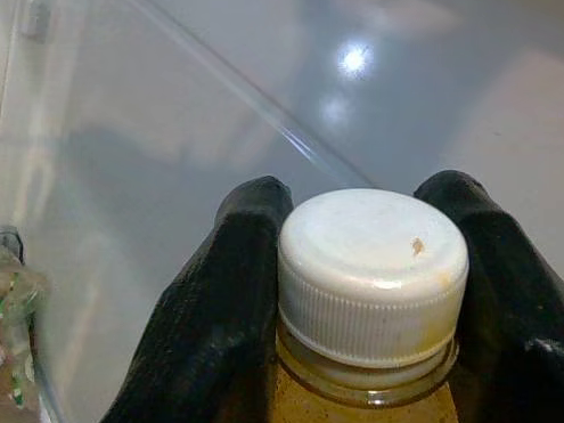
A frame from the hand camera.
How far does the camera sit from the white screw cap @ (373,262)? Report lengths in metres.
approximately 0.06 m

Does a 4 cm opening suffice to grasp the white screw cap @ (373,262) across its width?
yes

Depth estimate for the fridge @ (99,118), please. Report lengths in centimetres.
approximately 38 cm

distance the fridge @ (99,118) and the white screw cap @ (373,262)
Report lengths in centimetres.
approximately 37 cm

